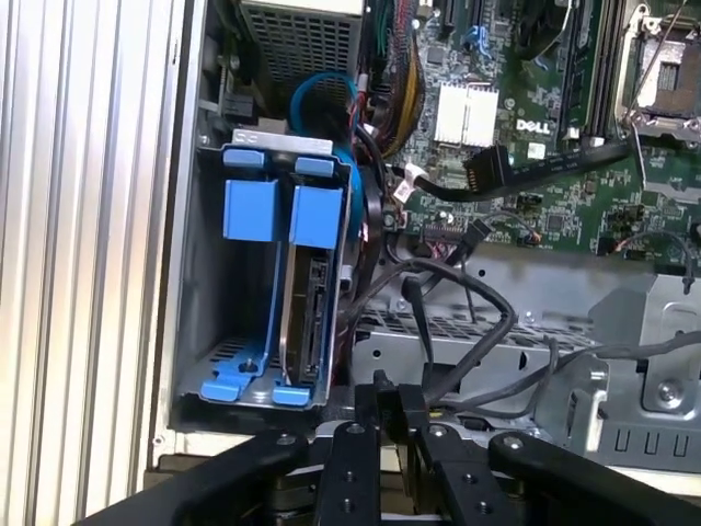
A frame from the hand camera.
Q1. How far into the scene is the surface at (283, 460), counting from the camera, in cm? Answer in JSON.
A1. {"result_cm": 10.4}

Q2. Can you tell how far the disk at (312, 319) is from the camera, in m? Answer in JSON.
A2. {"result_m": 0.200}

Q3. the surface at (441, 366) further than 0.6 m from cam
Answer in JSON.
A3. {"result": false}

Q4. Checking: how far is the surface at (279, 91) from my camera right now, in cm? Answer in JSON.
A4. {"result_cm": 26.3}

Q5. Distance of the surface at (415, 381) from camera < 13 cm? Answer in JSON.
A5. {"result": false}

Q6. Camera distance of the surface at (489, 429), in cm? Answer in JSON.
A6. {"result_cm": 24.1}

